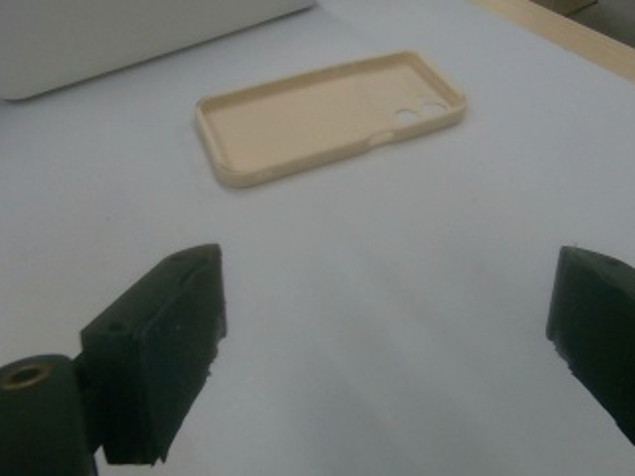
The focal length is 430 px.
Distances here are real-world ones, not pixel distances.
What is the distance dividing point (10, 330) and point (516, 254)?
24.0 centimetres

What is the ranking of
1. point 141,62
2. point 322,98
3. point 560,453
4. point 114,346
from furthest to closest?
point 141,62 → point 322,98 → point 560,453 → point 114,346

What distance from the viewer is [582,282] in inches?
3.28

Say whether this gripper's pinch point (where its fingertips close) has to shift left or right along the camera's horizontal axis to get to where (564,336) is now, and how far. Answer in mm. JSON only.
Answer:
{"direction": "right", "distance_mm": 37}

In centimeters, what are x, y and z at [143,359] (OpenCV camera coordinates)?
(-2.6, 1.8, 6.7)

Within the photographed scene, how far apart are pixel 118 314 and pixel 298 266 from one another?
0.145 m

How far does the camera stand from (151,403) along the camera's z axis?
2.72 inches

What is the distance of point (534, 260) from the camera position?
0.696ft

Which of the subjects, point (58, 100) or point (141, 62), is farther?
point (141, 62)

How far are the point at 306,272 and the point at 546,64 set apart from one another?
0.865 feet

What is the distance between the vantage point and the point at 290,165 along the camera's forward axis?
0.252m

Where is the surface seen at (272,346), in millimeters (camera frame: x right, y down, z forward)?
(-19, 47, 190)

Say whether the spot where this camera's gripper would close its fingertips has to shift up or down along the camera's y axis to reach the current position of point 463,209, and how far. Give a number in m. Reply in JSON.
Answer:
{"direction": "up", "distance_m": 0.023}

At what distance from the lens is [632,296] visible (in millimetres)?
71

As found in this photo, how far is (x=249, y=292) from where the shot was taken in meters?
0.207

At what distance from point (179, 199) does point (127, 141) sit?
0.210ft

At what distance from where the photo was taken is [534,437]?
162mm

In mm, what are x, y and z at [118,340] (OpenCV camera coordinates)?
(-29, 15, 65)

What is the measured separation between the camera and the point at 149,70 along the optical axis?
0.322 metres

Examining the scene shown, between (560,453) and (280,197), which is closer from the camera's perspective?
(560,453)

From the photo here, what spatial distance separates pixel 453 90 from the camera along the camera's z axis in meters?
0.290

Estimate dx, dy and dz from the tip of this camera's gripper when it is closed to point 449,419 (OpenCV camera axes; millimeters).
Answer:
(36, 66, 57)

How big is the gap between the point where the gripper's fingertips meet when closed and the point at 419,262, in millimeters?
108

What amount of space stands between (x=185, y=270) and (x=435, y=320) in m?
0.138

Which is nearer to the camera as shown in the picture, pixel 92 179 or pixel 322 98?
pixel 92 179

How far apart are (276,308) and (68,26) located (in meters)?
0.231

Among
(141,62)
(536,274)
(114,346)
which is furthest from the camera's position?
(141,62)
